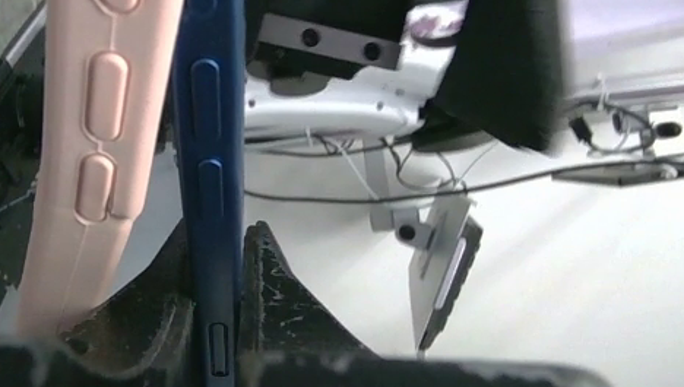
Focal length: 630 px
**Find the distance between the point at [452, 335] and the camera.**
Around 1551 mm

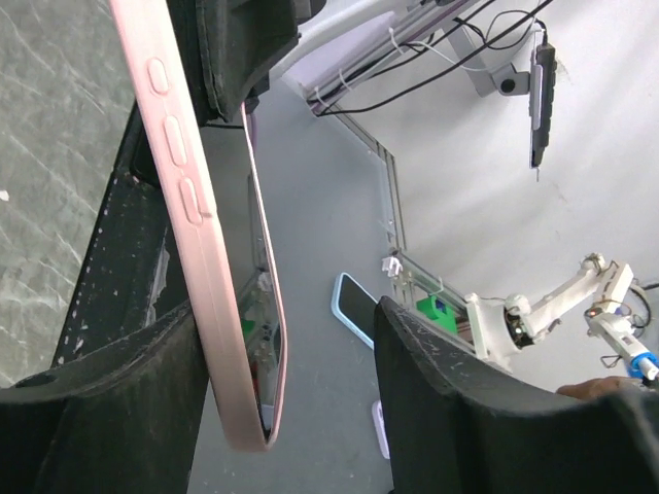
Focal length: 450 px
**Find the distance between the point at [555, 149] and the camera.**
Around 1276 mm

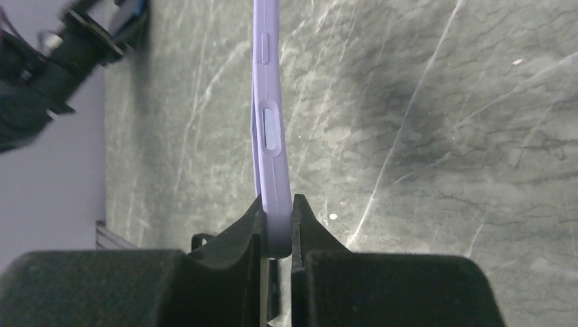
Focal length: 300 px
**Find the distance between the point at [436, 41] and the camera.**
Around 205 mm

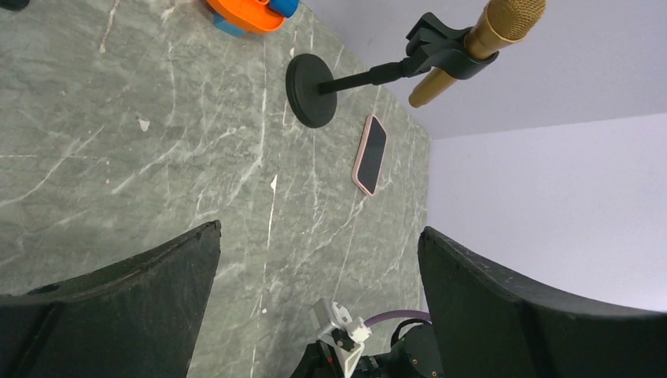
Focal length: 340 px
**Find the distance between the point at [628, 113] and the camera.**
Around 751 mm

